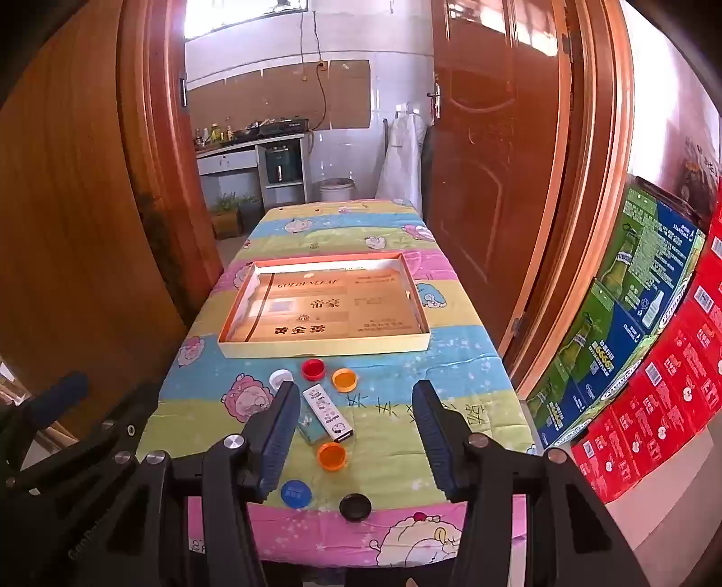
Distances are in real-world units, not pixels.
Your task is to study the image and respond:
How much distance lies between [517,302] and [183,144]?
0.95 meters

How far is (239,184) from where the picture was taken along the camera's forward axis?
195.2cm

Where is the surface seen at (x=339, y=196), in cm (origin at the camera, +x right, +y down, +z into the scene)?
(-13.9, -89.2, 193.8)

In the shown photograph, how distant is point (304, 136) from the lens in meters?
1.57

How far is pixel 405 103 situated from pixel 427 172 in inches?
34.99

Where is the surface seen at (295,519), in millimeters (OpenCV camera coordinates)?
(-62, 201, 214)

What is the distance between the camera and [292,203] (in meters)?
2.00

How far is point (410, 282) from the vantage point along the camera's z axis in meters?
0.47

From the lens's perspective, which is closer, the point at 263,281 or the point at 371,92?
the point at 263,281

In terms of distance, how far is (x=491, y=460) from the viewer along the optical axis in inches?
2.63

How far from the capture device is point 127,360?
28.0 cm

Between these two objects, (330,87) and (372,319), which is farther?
(330,87)

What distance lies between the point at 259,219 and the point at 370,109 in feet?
4.28

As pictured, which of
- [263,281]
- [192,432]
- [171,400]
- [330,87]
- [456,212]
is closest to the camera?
[192,432]

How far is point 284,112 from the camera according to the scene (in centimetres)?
178.7

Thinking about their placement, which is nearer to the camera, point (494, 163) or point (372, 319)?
point (372, 319)

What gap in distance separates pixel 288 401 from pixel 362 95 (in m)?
2.48

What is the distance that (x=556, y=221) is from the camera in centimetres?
56.2

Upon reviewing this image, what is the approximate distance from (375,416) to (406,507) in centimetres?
11.3

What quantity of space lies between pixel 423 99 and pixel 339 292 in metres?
2.31

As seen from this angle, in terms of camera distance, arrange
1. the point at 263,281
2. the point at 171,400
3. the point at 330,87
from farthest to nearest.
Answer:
the point at 330,87, the point at 263,281, the point at 171,400

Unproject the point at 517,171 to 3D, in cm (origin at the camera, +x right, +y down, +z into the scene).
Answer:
(45.8, -41.5, 62.2)

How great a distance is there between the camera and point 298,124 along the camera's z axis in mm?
1504
